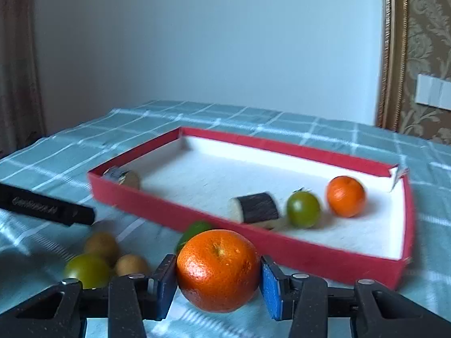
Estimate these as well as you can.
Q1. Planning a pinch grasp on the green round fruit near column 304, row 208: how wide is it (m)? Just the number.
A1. 0.033

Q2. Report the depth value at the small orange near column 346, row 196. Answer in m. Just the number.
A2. 0.277

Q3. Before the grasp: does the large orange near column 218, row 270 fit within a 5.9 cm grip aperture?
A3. yes

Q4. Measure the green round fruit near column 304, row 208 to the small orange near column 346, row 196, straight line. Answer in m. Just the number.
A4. 0.050

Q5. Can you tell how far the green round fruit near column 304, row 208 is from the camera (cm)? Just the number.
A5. 26.5

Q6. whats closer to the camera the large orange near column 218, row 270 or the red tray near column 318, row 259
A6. large orange

